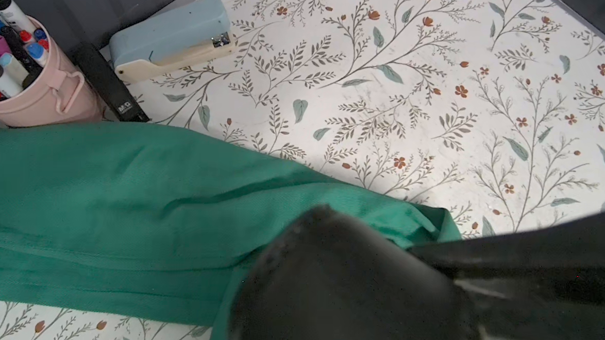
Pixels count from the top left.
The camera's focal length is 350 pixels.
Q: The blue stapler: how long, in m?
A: 0.142 m
